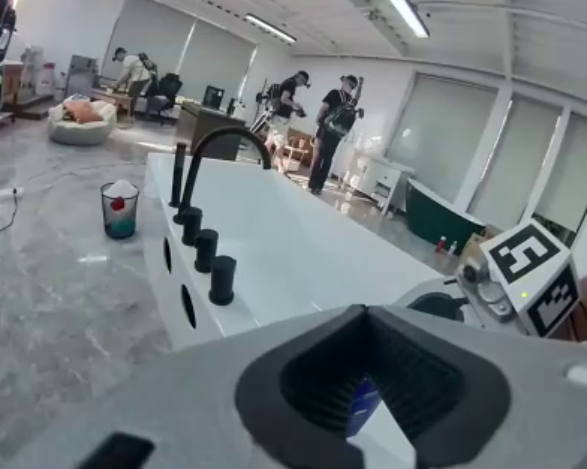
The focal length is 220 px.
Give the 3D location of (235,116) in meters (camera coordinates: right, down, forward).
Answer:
(-0.630, -1.151, 2.146)

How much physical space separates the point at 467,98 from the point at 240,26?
5.152m

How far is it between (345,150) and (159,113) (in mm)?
4291

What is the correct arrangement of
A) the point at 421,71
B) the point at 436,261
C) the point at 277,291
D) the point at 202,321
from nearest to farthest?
the point at 202,321 < the point at 277,291 < the point at 436,261 < the point at 421,71

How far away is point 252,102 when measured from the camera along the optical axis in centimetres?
499.3

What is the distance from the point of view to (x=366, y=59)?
357.6 cm

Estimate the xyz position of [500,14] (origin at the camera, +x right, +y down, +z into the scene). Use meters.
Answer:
(1.810, -2.091, 0.897)

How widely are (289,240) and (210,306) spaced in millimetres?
865

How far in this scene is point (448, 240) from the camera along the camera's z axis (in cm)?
251.7

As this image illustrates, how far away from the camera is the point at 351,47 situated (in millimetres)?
3671

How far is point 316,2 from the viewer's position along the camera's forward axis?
255.6 centimetres

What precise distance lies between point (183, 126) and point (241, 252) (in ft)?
5.658

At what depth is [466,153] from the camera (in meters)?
2.669

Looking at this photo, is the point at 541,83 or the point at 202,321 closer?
the point at 202,321

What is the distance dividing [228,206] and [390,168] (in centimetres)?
280.9

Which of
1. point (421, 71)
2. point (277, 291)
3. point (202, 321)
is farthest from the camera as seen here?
point (421, 71)

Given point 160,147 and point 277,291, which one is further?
point 160,147

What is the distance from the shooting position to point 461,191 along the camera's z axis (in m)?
2.797

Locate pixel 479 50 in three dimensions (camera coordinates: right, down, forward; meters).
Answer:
(2.488, -2.620, 1.800)

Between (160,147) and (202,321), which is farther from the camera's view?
(160,147)

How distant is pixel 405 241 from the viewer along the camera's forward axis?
264.6cm

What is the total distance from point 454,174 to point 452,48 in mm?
2106

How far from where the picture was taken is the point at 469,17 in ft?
4.428
